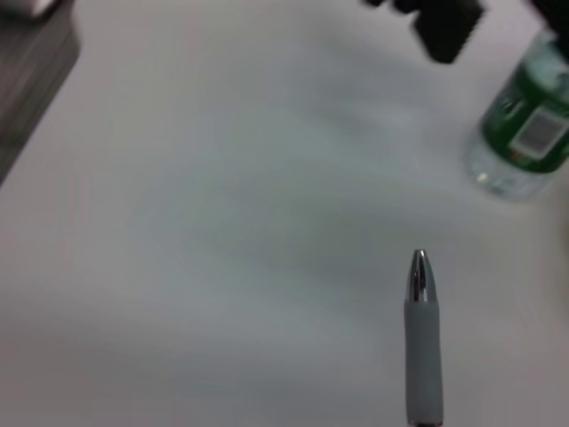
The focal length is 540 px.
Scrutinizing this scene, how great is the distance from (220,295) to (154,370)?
1.87 inches

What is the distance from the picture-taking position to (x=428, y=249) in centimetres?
31.3

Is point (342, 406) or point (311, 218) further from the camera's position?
point (311, 218)

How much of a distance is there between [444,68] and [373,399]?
0.884 feet

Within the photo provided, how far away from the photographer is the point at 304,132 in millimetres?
347

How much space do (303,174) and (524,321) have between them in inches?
5.85

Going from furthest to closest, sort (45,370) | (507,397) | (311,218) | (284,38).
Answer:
1. (284,38)
2. (311,218)
3. (507,397)
4. (45,370)

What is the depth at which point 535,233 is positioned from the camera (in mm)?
338

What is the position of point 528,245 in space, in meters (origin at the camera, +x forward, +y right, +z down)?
(0.331, 0.145, 0.019)

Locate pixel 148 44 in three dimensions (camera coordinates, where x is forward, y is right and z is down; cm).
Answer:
(36.3, -9.5, -11.4)

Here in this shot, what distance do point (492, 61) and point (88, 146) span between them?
0.316 meters

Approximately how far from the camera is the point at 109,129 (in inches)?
12.40

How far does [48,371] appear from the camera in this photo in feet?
0.760

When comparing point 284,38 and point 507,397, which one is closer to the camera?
point 507,397

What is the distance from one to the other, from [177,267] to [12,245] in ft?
0.255

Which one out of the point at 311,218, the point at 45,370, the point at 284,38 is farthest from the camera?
the point at 284,38

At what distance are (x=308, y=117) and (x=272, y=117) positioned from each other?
2.5 cm

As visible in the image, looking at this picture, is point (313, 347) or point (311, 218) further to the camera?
point (311, 218)

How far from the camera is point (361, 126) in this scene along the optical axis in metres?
0.361

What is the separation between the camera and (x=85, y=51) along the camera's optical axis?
13.64 inches

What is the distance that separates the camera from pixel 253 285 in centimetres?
27.6

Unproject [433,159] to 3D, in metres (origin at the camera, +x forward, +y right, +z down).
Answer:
(0.357, 0.095, -0.036)

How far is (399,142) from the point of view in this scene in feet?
1.180
